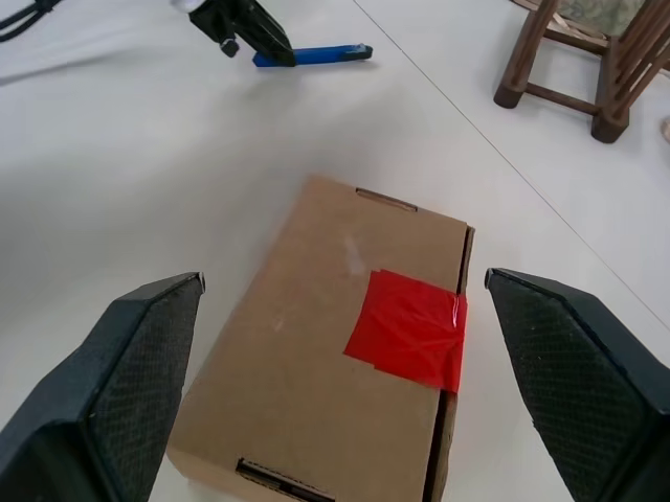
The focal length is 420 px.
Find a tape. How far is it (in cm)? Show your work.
Location: (407, 327)
Edges: (360, 312), (462, 346)
Size in pixels = √((462 − 360)² + (346 − 312)²) = 108 px
Actual size ≈ 4.3 cm
Depth = focal length × actual size / size in pixels = 420 × 4.3 / 108 = 16.7 cm
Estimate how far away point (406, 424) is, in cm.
14.4
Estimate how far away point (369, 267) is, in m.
0.187
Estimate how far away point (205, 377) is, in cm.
14.8
